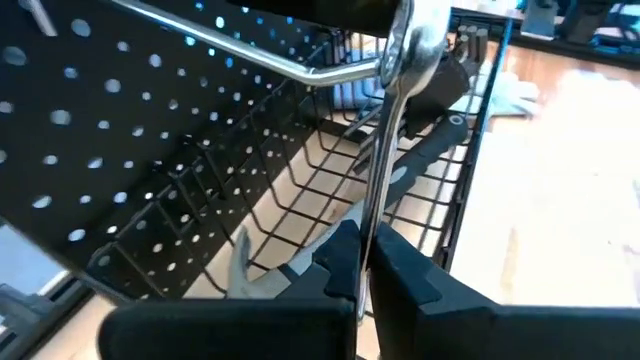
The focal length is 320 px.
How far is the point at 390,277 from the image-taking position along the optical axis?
0.230 feet

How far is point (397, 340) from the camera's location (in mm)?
67

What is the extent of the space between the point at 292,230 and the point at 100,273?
0.165 meters

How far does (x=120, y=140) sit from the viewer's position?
0.518 ft

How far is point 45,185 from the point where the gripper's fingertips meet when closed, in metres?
0.129

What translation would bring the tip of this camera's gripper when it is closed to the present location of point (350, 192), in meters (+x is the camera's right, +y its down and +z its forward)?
(0.018, -0.009, 0.223)

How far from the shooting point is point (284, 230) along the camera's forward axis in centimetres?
30.6

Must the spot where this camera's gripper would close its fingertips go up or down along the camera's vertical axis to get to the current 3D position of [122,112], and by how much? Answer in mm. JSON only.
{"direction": "up", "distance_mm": 53}

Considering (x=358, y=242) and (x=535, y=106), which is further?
(x=535, y=106)

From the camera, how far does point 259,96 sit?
0.835 feet

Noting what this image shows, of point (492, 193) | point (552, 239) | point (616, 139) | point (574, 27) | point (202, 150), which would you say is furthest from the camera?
point (574, 27)

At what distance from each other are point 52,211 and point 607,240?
43.8 centimetres

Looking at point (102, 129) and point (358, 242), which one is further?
point (102, 129)

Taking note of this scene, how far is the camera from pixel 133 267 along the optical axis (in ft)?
0.613

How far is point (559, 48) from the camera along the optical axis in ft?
1.837

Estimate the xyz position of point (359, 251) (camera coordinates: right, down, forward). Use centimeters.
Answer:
(1.0, 1.8, 8.5)

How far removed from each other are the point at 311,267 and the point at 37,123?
126 mm

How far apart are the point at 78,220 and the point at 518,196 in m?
0.385

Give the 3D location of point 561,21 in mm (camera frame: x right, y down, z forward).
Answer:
(443, -300, 594)

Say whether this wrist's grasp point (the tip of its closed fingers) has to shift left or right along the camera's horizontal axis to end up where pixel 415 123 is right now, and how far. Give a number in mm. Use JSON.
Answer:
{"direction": "right", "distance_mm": 85}

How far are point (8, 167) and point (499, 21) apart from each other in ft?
1.235

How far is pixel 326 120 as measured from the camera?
39.0 cm

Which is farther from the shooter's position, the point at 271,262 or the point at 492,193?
the point at 492,193

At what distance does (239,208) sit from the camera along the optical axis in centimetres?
27.9

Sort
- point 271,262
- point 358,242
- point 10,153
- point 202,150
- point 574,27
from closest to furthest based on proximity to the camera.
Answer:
point 358,242, point 10,153, point 202,150, point 271,262, point 574,27

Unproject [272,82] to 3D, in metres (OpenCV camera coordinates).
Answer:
(-0.041, -0.082, 0.265)

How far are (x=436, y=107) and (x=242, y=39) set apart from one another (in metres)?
0.206
